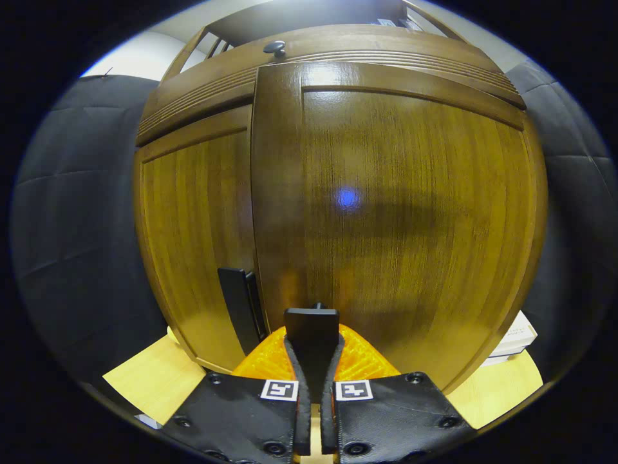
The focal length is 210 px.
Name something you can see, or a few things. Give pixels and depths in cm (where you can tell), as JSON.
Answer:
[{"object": "shoe cabinet", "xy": [353, 193], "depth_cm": 12.1}, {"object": "white box", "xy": [514, 338]}]

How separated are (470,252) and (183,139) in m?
0.254

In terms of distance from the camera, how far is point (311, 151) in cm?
12.0

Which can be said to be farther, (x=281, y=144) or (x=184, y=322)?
(x=184, y=322)

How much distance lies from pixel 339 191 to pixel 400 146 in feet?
0.164

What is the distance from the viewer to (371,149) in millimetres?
112

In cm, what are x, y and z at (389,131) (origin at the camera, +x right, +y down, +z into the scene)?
(4.8, -7.0, 10.6)

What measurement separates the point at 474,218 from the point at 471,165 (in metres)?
0.040

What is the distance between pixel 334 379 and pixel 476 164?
16.0 cm

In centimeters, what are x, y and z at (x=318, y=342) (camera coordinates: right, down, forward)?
(0.5, 7.2, 10.3)

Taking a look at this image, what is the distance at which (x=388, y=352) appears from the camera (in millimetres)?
142

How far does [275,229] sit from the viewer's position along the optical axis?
0.123m

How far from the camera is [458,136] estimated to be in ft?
0.307

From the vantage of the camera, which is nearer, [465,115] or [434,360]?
[465,115]

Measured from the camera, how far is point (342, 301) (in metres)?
0.140

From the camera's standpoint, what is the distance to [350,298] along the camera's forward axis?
0.452ft

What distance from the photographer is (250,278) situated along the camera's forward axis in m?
0.147
